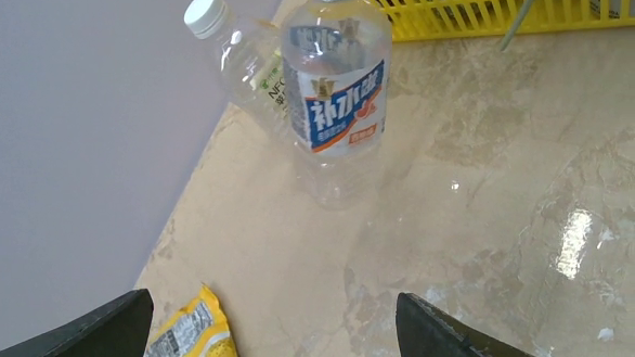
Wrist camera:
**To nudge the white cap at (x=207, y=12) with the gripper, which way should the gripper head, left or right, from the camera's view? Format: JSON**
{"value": "left"}

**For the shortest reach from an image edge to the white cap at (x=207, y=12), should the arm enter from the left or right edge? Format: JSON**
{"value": "left"}

